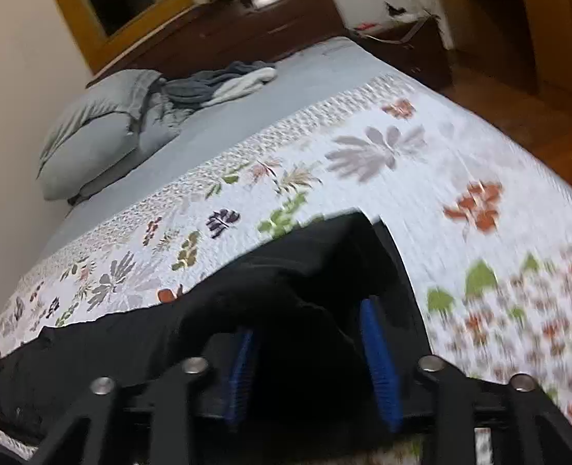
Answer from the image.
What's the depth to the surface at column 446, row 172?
About 35.4 centimeters.
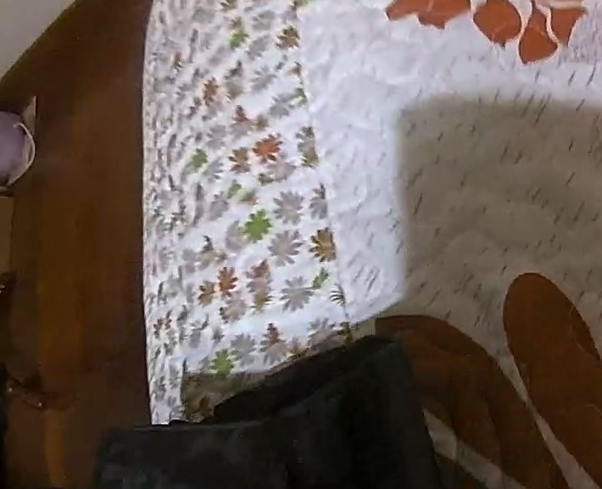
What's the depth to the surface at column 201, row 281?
About 24.6 centimeters.
